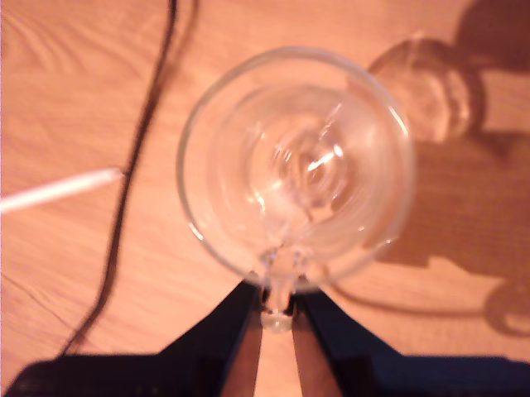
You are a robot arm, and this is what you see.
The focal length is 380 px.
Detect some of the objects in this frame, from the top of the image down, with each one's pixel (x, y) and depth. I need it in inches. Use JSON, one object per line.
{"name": "black cable", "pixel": [156, 88], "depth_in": 9.0}
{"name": "white stick", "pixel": [77, 184], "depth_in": 9.7}

